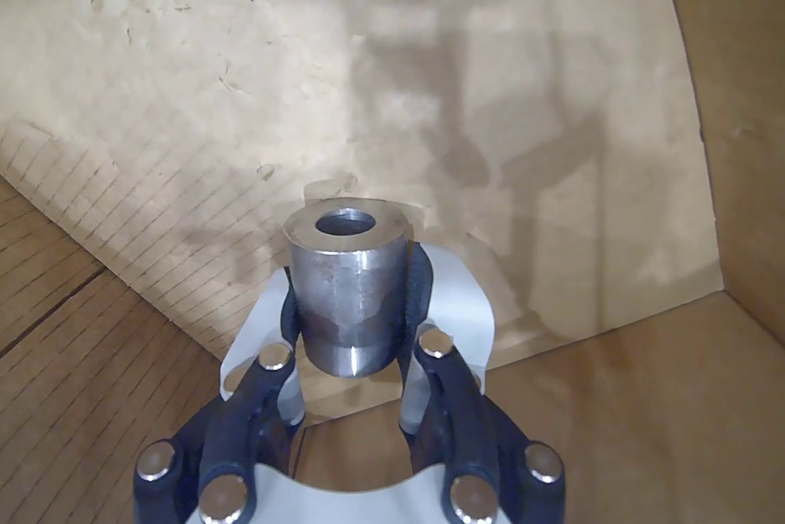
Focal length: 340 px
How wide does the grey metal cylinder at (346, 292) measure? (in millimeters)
Around 34 mm
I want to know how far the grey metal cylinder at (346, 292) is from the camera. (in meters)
Around 0.094 m
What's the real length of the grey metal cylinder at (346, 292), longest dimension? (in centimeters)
Around 5.9 cm
